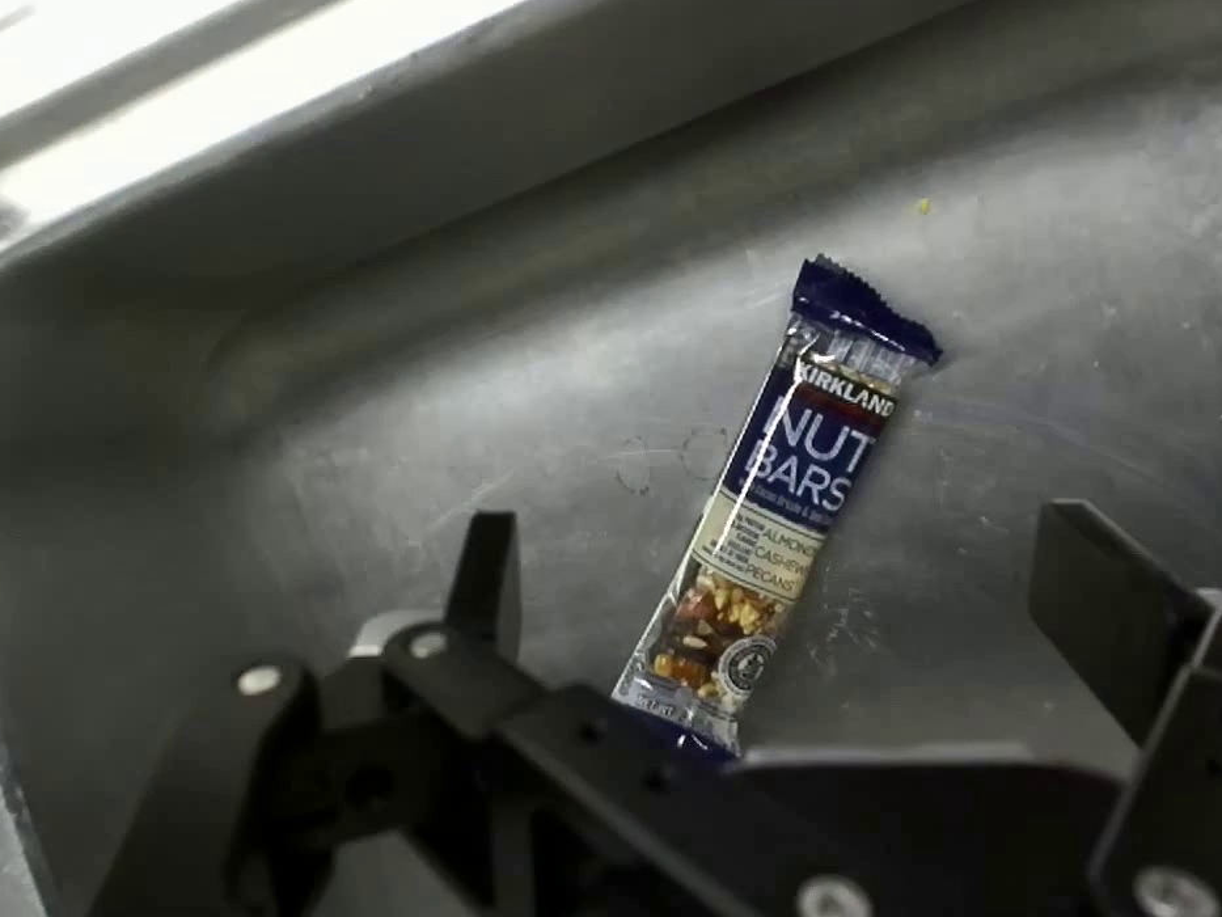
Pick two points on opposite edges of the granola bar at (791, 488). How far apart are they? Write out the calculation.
True span ≈ 14.7 cm
Edge pixels: (686, 726), (878, 294)
Apparent span = sqrt((878 - 686)^2 + (726 - 294)^2) = 473 px
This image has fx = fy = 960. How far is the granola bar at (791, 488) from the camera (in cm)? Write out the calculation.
Distance = focal length * true span / apparent span = 960 * 14.7 / 473 = 29.8 cm
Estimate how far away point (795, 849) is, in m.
0.075
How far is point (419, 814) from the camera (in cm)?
10.9
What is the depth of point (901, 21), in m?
0.249
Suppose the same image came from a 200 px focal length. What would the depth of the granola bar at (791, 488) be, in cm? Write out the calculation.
Distance = focal length * true span / apparent span = 200 * 14.7 / 473 = 6.2 cm
